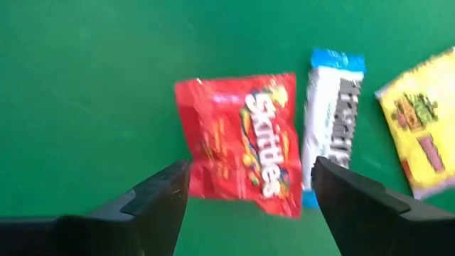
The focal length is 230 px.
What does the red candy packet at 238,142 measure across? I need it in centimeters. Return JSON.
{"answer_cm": 6.1}
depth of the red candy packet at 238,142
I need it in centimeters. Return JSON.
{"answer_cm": 12.8}
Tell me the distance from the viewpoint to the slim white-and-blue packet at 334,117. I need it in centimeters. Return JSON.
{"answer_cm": 13.2}
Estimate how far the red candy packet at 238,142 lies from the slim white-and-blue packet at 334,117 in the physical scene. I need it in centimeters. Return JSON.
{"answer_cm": 5.7}
